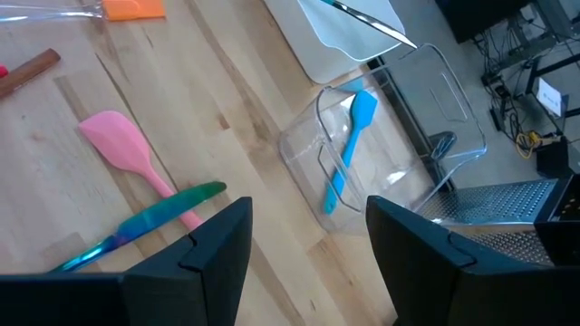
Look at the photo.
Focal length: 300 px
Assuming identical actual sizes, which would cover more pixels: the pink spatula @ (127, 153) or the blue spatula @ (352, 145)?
the pink spatula
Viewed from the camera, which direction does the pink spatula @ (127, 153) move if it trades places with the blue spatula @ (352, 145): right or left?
right
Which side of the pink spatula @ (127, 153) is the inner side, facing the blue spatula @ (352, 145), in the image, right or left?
right
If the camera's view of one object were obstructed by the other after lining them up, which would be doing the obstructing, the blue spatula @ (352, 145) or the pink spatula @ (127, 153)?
the pink spatula
